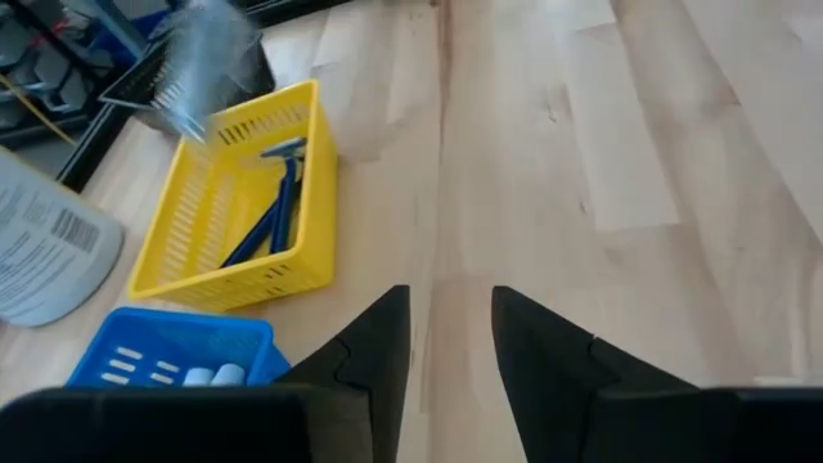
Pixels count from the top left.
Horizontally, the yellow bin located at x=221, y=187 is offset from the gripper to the left.
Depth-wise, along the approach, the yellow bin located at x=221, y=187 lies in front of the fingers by 21.3 cm.
